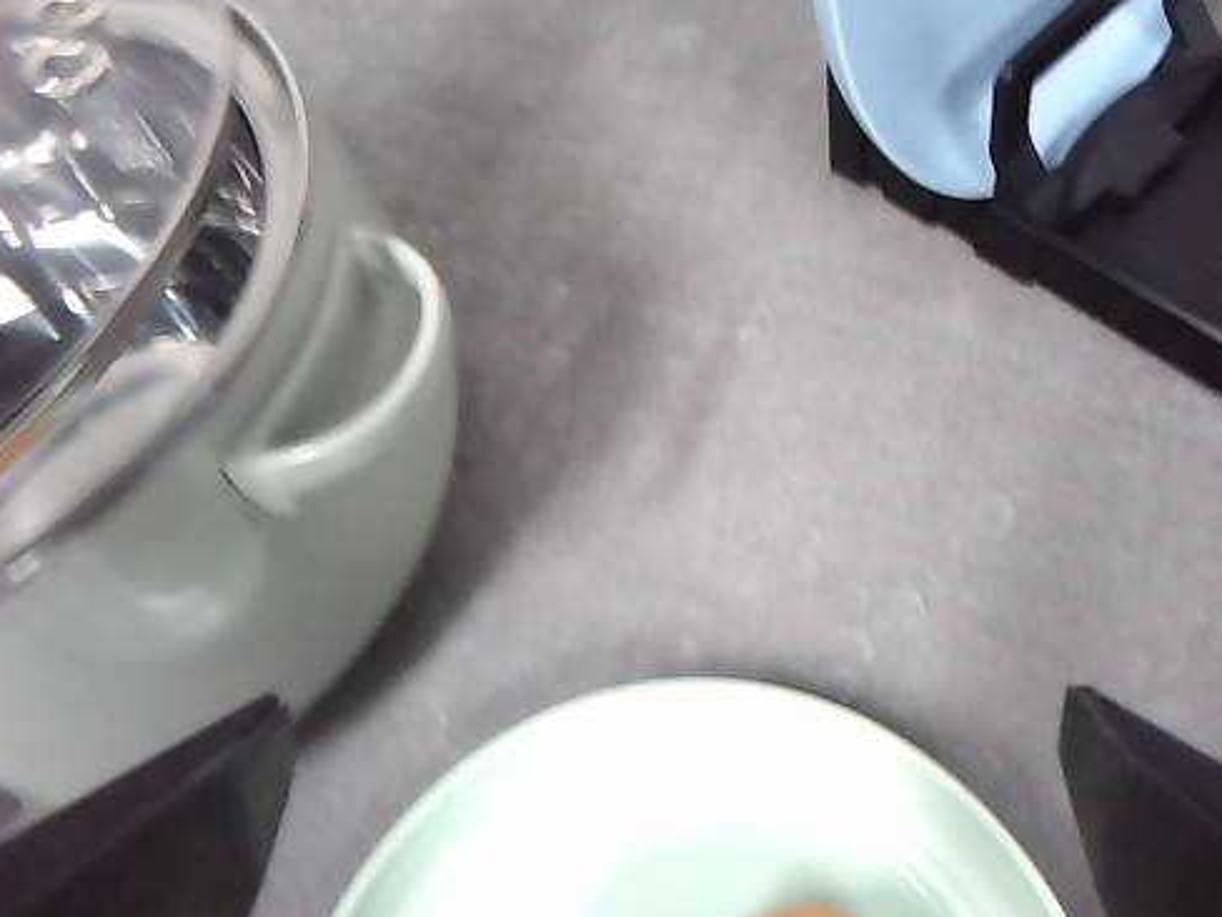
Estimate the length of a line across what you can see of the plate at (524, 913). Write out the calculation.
Physical size ≈ 17.2 cm
Edges: (361, 870), (1035, 870)
Size in the image = 1035 − 361 = 674 px
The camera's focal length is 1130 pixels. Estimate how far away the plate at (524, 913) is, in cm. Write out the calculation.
Distance from the camera = focal length × physical size / size in the image = 1130 × 17.2 / 674 = 28.8 cm
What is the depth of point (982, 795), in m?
0.32
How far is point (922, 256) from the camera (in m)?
0.41
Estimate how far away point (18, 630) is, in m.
0.24
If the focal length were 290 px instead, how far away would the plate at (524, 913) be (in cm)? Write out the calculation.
Distance from the camera = focal length × physical size / size in the image = 290 × 17.2 / 674 = 7.4 cm
